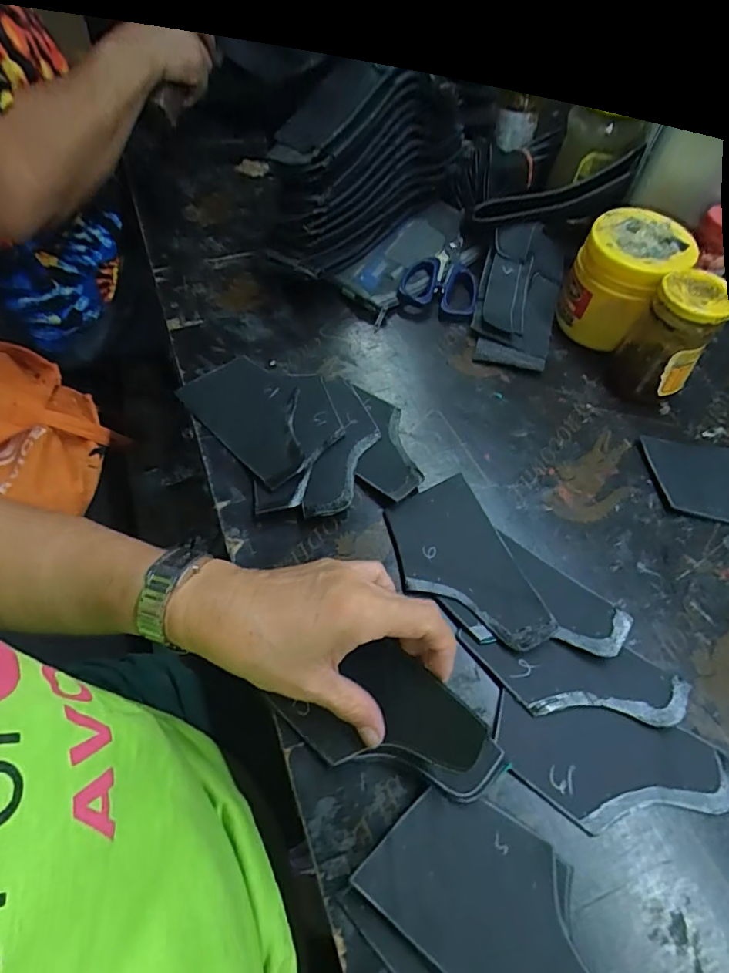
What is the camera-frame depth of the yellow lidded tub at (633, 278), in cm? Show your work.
Edge pixels: (670, 218), (561, 330)
Real size across the line of sight ≈ 14.8 cm
Size in pixels = sqrt((670 - 561)^2 + (330 - 218)^2) = 156 px
Focal length ≈ 500 px
Distance from the camera = focal length * real size / size in pixels = 500 * 14.8 / 156 = 47.4 cm
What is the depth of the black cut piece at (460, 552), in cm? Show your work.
Edge pixels: (422, 491), (525, 652)
Real size across the line of sight ≈ 13.9 cm
Size in pixels = sqrt((525 - 422)^2 + (652 - 491)^2) = 191 px
Distance from the camera = focal length * real size / size in pixels = 500 * 13.9 / 191 = 36.4 cm
